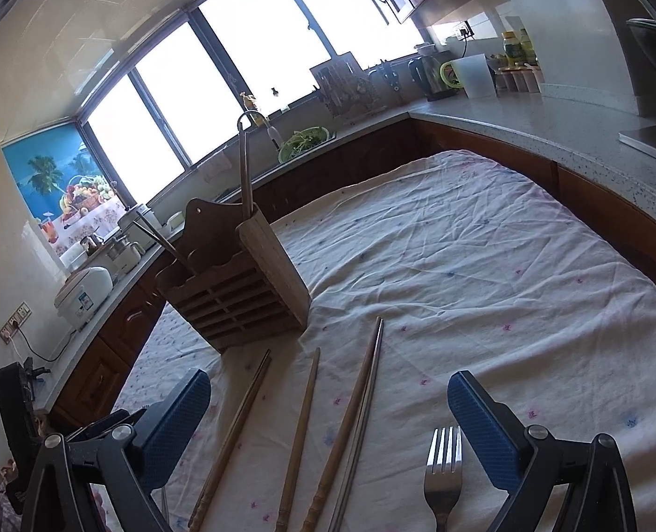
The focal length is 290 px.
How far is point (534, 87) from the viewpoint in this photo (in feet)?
1.922

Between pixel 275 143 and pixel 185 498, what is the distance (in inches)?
66.45

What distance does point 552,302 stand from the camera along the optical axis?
18.5 centimetres

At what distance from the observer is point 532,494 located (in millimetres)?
35

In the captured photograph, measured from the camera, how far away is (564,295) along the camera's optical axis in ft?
0.595

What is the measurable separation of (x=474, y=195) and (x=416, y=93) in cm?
133.8

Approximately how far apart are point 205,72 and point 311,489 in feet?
7.514

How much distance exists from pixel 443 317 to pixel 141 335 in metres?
1.292

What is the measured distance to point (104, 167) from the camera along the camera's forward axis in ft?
5.959

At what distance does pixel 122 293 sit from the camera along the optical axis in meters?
1.058

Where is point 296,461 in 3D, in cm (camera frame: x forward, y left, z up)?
(18.6, 2.5, -15.3)

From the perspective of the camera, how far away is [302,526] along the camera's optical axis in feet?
0.452

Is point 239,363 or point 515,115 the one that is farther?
point 515,115

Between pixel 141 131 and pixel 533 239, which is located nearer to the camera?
pixel 533 239

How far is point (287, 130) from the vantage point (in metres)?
1.636

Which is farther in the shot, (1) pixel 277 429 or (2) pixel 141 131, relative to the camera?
(2) pixel 141 131

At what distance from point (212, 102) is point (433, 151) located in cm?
158.9

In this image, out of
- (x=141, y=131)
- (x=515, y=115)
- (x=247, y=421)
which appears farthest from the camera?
(x=141, y=131)

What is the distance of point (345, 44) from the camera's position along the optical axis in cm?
148.0

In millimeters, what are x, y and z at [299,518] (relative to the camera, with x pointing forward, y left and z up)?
(144, 20, -177)

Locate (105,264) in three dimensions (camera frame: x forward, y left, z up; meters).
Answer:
(1.383, 1.368, 0.038)

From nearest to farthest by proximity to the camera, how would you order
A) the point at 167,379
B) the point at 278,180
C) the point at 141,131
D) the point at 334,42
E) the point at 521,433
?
the point at 521,433 < the point at 167,379 < the point at 278,180 < the point at 334,42 < the point at 141,131

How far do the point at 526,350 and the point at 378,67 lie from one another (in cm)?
161.4
